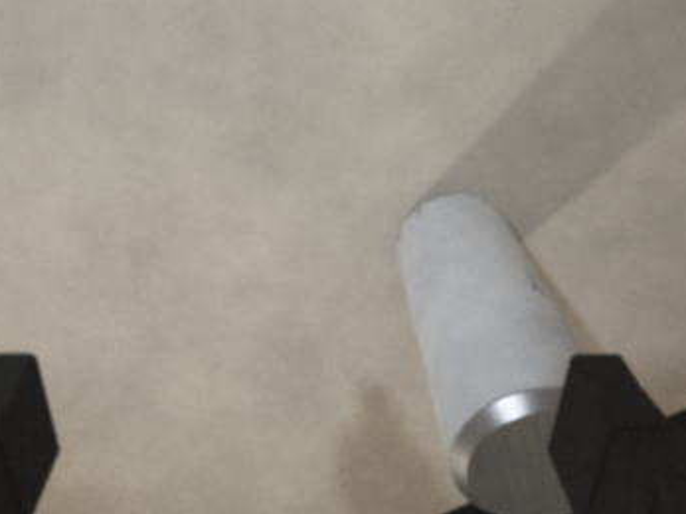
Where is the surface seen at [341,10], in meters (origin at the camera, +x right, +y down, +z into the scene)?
(-0.001, -0.100, 0.254)

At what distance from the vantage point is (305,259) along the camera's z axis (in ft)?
1.03

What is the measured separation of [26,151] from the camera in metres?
0.28

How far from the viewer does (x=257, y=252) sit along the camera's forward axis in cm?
31.0

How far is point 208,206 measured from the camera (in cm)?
29.6

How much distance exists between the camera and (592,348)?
0.35 metres

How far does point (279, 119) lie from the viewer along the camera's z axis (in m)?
0.28

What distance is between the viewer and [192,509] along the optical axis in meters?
0.40

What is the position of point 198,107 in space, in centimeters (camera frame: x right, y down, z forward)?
(-6.3, -6.5, 27.1)

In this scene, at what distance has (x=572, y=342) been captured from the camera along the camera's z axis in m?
0.21

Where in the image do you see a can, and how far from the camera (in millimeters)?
[487,352], 206 millimeters
